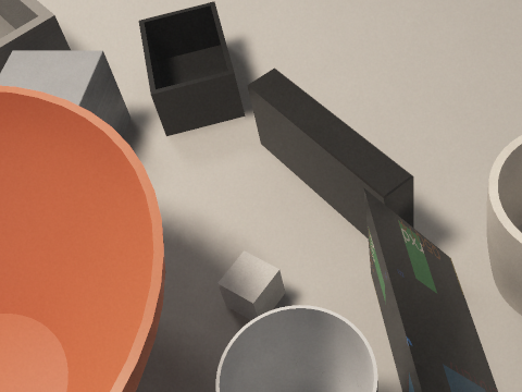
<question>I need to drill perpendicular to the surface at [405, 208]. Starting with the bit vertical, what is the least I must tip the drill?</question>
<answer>about 90°</answer>
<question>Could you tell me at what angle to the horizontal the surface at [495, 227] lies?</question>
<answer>about 89°</answer>
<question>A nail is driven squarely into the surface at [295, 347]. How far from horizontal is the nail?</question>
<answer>about 9°</answer>
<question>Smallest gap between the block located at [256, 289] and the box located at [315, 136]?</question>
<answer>about 5.3 cm</answer>
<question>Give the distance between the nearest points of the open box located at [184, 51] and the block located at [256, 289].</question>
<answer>about 11.7 cm</answer>
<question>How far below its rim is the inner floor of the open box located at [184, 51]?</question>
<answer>about 3.3 cm</answer>
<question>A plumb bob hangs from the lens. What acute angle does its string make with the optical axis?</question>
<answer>about 39°</answer>
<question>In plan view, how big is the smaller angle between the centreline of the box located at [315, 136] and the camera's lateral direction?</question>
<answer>about 53°</answer>
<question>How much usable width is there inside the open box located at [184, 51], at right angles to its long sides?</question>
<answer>about 4.4 cm</answer>
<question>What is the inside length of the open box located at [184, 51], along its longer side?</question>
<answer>about 6.6 cm</answer>
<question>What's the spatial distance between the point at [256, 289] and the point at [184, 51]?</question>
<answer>about 21.1 cm</answer>
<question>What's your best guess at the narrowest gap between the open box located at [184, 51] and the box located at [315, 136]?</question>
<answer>about 2.7 cm</answer>
